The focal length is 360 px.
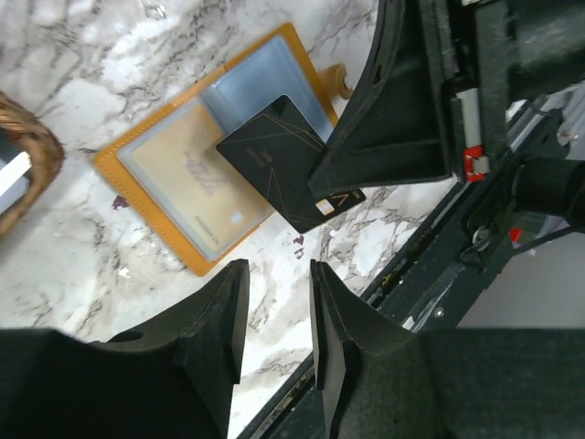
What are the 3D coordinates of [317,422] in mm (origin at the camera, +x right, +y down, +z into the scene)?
(22, 195, 351)

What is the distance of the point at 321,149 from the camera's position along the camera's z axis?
0.214 meters

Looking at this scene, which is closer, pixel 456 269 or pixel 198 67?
pixel 198 67

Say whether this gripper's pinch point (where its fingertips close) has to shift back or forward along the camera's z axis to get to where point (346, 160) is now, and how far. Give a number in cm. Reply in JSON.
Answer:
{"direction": "forward", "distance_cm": 5.3}

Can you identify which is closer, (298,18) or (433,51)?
(433,51)

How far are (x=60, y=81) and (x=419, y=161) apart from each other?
0.203 m

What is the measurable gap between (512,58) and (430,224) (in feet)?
0.796

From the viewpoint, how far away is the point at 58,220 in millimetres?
210

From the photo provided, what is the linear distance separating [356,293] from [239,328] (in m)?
0.227

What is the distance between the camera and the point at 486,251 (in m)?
0.417

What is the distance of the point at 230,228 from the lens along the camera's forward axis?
253 millimetres

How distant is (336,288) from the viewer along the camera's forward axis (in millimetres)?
107

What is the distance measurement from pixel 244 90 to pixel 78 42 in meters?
0.096

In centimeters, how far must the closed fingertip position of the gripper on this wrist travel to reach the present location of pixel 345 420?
8.3

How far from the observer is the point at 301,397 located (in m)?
0.336

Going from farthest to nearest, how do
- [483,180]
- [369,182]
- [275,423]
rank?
[483,180]
[275,423]
[369,182]

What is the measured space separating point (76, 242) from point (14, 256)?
0.032 metres

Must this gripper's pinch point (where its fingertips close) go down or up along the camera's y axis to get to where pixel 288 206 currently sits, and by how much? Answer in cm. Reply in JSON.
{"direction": "up", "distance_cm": 3.0}

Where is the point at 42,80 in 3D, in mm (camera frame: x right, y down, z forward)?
(-137, -78, 192)

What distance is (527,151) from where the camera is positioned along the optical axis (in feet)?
1.365

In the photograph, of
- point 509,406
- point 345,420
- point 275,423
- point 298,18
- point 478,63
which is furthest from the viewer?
point 275,423

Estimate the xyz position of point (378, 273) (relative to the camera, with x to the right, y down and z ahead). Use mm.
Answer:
(82, 49, 352)

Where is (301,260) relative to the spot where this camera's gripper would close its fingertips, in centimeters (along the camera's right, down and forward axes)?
(1.2, 1.2, 15.3)

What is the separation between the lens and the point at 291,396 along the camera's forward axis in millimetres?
331

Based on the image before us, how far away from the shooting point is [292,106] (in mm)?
205

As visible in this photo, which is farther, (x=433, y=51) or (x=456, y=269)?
(x=456, y=269)

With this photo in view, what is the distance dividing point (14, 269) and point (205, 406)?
18.7 cm
